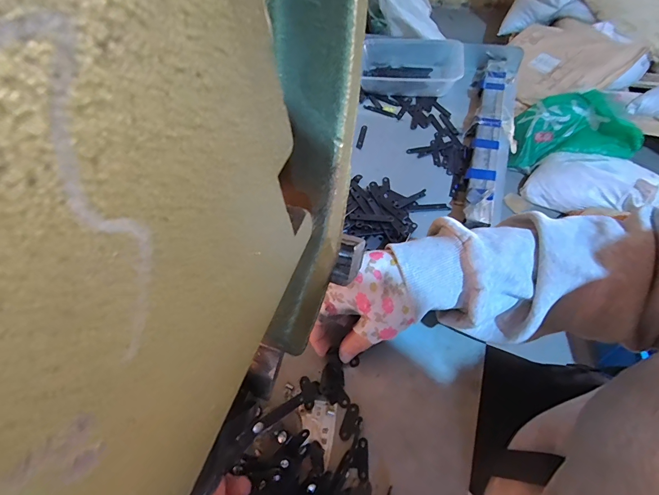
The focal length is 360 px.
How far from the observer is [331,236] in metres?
0.151

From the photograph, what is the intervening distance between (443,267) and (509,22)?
2354mm

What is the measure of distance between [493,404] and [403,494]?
21.3cm

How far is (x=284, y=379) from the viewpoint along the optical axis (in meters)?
0.331

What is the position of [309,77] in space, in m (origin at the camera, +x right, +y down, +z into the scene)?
(-0.007, -0.062, 0.132)

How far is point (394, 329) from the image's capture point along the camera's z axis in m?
0.293

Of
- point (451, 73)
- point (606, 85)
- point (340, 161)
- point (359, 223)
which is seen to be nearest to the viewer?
point (340, 161)

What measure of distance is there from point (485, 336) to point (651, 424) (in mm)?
121

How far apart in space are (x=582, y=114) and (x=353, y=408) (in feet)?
5.490

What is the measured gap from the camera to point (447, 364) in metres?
0.329

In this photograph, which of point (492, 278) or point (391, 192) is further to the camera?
point (391, 192)

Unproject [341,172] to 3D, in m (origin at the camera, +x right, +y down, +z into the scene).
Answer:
(0.005, -0.030, 0.143)

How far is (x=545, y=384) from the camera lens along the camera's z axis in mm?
452

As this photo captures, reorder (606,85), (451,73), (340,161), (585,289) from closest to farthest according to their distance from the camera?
(340,161)
(585,289)
(451,73)
(606,85)

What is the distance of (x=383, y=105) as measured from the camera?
556 millimetres

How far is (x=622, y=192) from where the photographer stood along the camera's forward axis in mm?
1306

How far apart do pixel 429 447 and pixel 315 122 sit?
10.64 inches

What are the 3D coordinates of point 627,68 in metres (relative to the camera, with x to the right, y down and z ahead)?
(1.272, -0.762, 1.543)

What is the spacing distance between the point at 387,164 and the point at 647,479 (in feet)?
1.227

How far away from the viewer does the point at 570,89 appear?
1.644 meters

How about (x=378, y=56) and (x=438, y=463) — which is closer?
(x=438, y=463)

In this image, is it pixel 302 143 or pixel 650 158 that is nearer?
pixel 302 143

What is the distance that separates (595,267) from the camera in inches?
10.54
